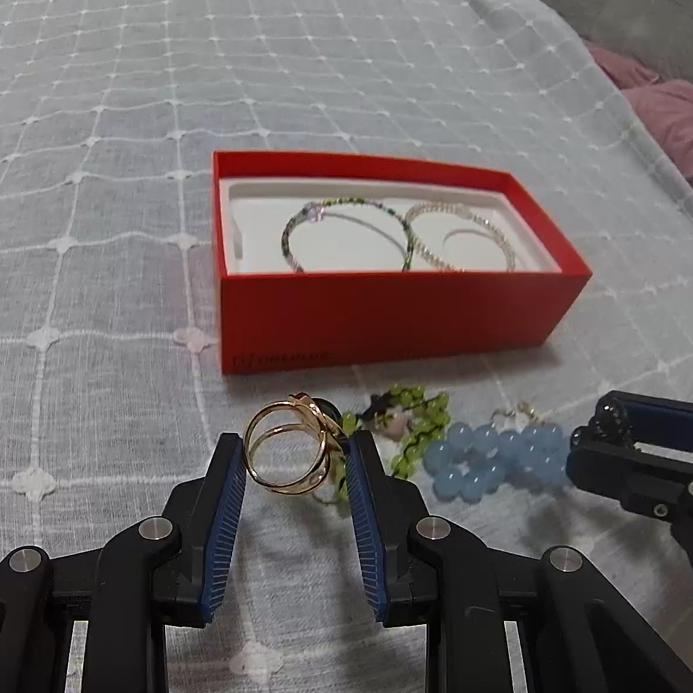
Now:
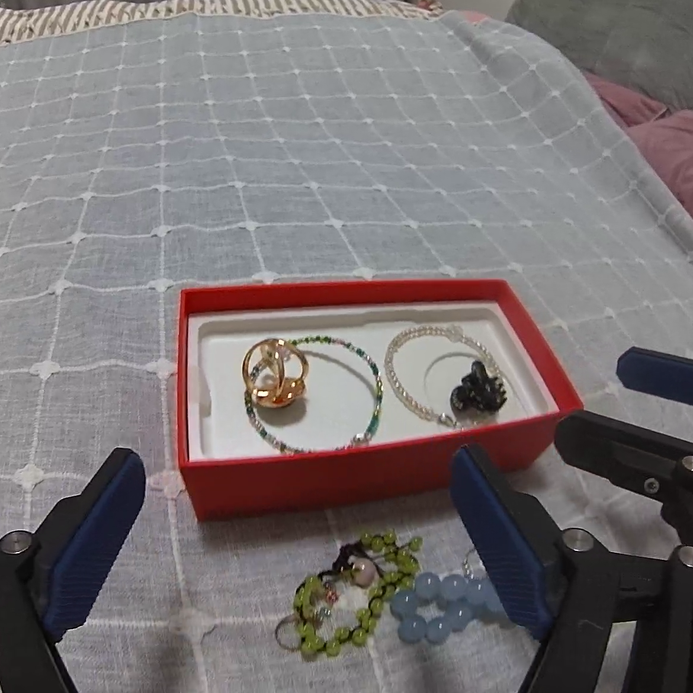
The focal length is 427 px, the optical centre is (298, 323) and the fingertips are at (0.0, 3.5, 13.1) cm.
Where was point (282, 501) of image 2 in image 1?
[313, 345]
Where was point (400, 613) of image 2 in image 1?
[434, 467]
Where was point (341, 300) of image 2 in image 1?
[363, 173]
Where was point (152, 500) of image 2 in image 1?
[175, 354]
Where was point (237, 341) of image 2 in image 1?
[265, 203]
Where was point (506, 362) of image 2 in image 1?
[515, 243]
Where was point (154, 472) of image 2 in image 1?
[177, 328]
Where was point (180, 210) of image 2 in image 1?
[194, 119]
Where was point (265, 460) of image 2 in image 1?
[308, 275]
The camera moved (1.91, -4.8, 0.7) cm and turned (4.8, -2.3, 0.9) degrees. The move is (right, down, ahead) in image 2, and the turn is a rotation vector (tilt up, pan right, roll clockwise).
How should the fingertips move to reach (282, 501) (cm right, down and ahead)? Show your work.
In image 1: (313, 345)
Lens distortion: too large to triangulate
Depth ≈ 15.8 cm
Right of the camera ≈ -0.7 cm
Down from the camera ≈ 7.0 cm
From the fingertips = (right, down, depth) − fingertips = (-0.7, 7.0, 15.8) − (0.0, 3.5, 13.1) = (-0.7, 3.5, 2.7) cm
Between the fingers? no
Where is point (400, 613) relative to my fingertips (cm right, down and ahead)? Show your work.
In image 1: (434, 467)
Lens distortion: too large to triangulate
Depth ≈ 13.6 cm
Right of the camera ≈ 4.0 cm
Down from the camera ≈ 11.4 cm
From the fingertips = (right, down, depth) − fingertips = (4.0, 11.4, 13.6) − (0.0, 3.5, 13.1) = (4.0, 7.9, 0.5) cm
Between the fingers? no
